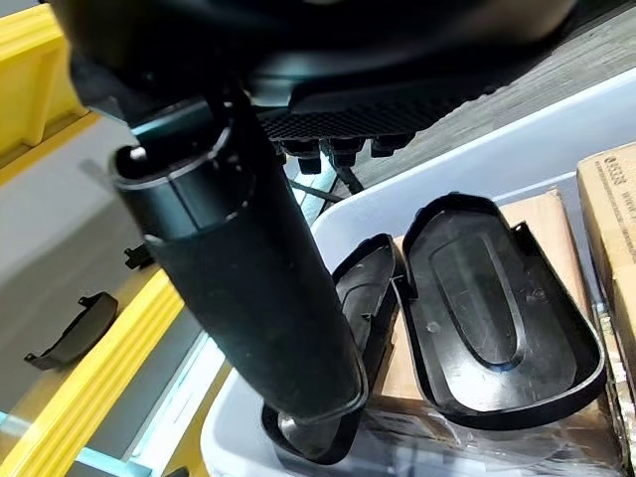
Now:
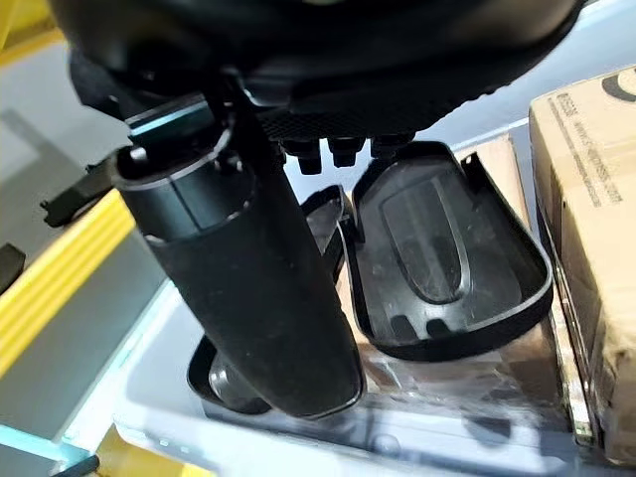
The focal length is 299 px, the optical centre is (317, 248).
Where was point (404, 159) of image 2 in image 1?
[451, 209]
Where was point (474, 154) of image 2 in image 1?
[523, 223]
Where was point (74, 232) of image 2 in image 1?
[156, 281]
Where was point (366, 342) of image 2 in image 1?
[425, 401]
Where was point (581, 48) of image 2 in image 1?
[628, 106]
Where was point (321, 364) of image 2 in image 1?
on the gripper
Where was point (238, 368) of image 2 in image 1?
on the gripper
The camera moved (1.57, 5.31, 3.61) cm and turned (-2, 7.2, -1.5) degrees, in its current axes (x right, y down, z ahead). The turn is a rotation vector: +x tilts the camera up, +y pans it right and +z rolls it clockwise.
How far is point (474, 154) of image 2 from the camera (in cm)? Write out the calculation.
Match in image 1: (523, 223)
Lens distortion: small
Without the rotation = (523, 223) rotated by (2, -7.2, 1.5) degrees = (473, 219)
Shift in y = 219 − 154 = 65 px
Pixels from centre = 219 − 248 = -29 px
Depth = (focal length × move down − pixels from centre × move ahead) ÷ shift = (299 × 5.31 − (-29) × 3.61) ÷ 65 = (1587.69 − (-104.69)) ÷ 65 = 1692.38 ÷ 65 = 26.0 cm
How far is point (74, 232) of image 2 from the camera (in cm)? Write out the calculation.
Match in image 1: (156, 281)
Lens distortion: small
Without the rotation = (156, 281) rotated by (2, -7.2, 1.5) degrees = (104, 268)
Shift in y = 268 − 232 = 36 px
Pixels from centre = 268 − 248 = 20 px
Depth = (focal length × move down − pixels from centre × move ahead) ÷ shift = (299 × 5.31 − 20 × 3.61) ÷ 36 = (1587.69 − 72.2) ÷ 36 = 1515.49 ÷ 36 = 42.1 cm
